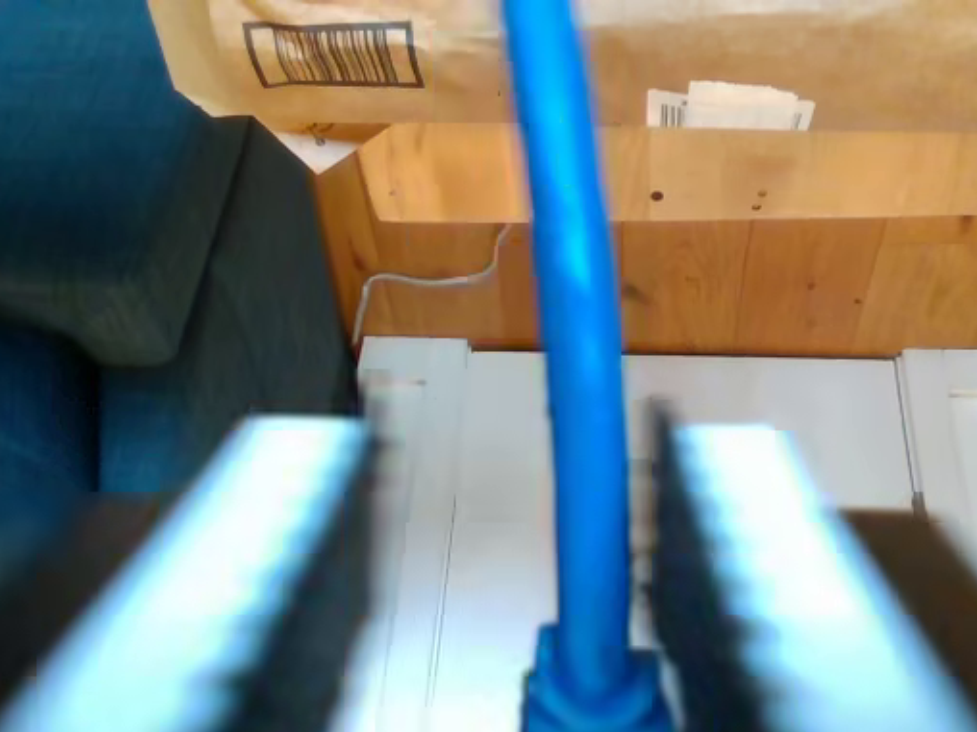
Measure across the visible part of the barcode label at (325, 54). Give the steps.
Actual span ≈ 7.8 cm
Edges: (249, 54), (416, 54)
Apparent span = 416 - 249 = 167 px
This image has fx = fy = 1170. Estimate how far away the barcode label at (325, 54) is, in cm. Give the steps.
Distance = focal length · actual span / apparent span = 1170 · 7.8 / 167 = 54.6 cm
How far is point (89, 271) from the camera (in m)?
1.080
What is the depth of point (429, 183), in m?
0.760
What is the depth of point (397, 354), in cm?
202.9
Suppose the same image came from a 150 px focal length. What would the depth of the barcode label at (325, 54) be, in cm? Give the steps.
Distance = focal length · actual span / apparent span = 150 · 7.8 / 167 = 7.0 cm
